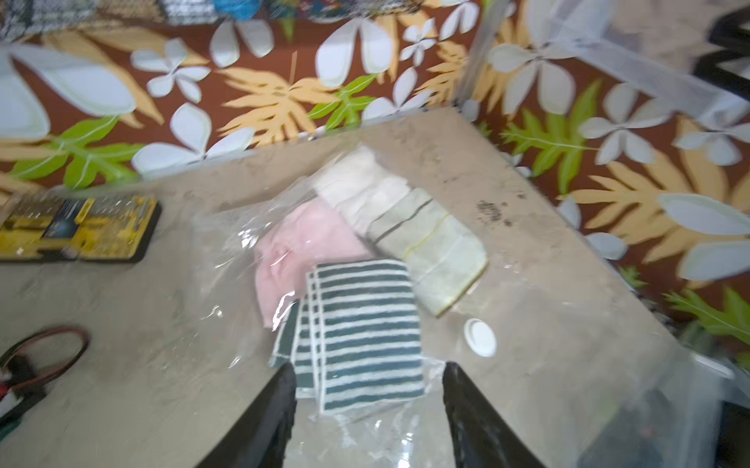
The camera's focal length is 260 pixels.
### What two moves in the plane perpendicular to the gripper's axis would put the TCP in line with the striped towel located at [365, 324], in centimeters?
It's 0.9 cm to the left and 18.3 cm down.

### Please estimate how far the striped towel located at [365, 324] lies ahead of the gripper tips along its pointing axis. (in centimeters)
It's 20.4 cm.

